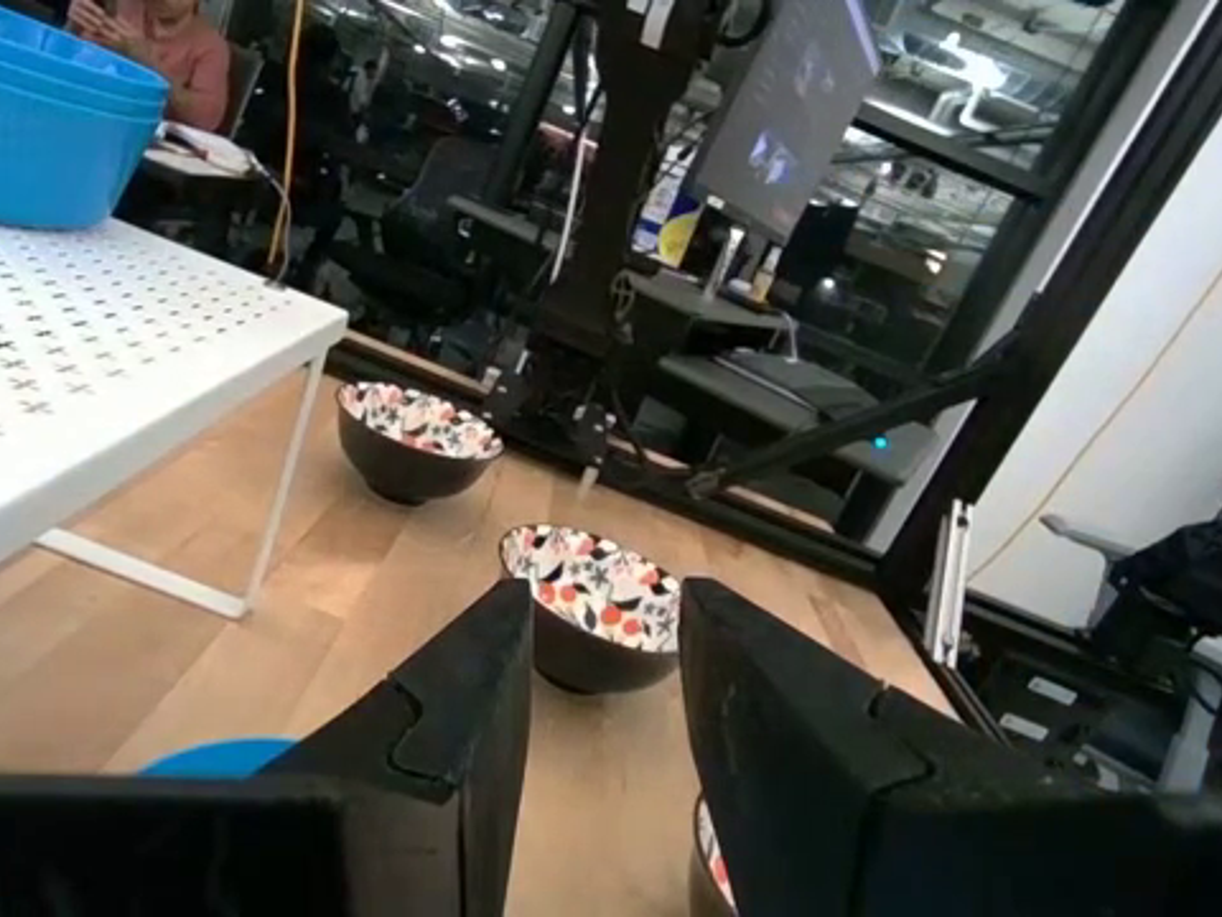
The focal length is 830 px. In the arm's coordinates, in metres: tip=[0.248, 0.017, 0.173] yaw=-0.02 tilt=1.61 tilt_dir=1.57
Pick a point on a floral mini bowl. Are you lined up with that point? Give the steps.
Floral mini bowl: at (602, 594)
Going straight down, the gripper lands at: (477, 836)
Offset right in the image ~ 0.105 m
Offset up in the image ~ 0.352 m
Image right, in the arm's axes = (cos(yaw), sin(yaw)) = (cos(-0.02), sin(-0.02)) = (1.000, -0.020)
Image up, in the arm's axes = (-sin(yaw), cos(yaw)) = (0.020, 1.000)
Move = offset right * image right + offset up * image up = 0.105 * (1.000, -0.020) + 0.352 * (0.020, 1.000) = (0.112, 0.350) m
Target = tip + move = (0.248, 0.017) + (0.112, 0.350) = (0.360, 0.367) m
Length of the move = sqrt(0.112**2 + 0.350**2) = 0.367 m
Lined up (within 0.02 m)? 0.367 >= 0.02, so no
